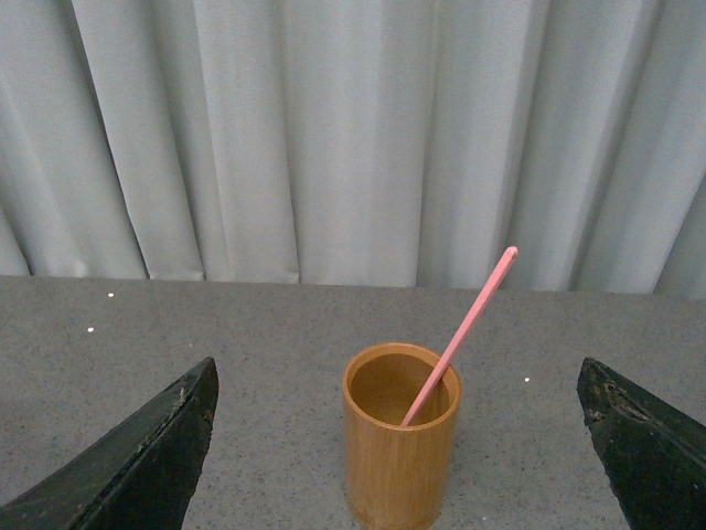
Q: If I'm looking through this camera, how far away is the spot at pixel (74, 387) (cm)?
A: roughly 46.9 cm
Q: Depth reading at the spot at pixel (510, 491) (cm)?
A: roughly 36.9 cm
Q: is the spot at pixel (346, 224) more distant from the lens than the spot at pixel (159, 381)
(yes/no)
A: yes
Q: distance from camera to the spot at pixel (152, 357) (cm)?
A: roughly 50.9 cm
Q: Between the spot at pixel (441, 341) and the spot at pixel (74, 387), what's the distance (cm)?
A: roughly 41.5 cm
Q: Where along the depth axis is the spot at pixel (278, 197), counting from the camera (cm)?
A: roughly 57.0 cm
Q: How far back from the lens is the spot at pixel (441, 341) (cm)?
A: roughly 53.5 cm
